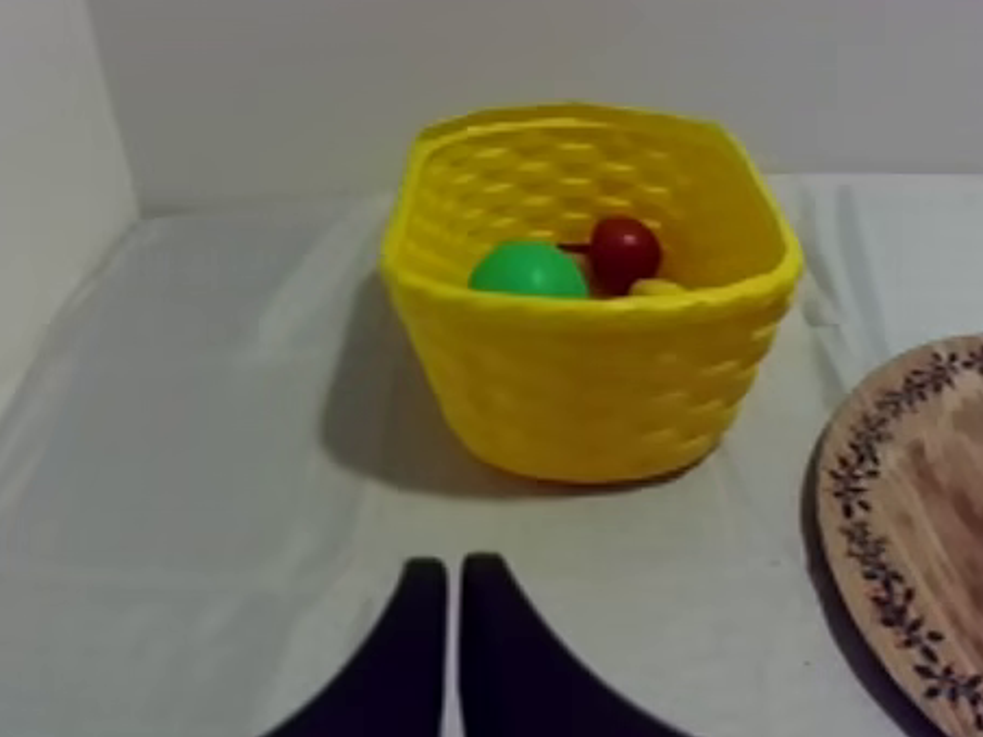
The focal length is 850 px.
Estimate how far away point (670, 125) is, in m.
0.490
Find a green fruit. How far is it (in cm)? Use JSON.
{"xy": [527, 266], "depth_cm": 45.4}
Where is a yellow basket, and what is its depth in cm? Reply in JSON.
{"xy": [588, 385], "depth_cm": 35.3}
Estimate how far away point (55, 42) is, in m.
0.590
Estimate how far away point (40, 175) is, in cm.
58.3
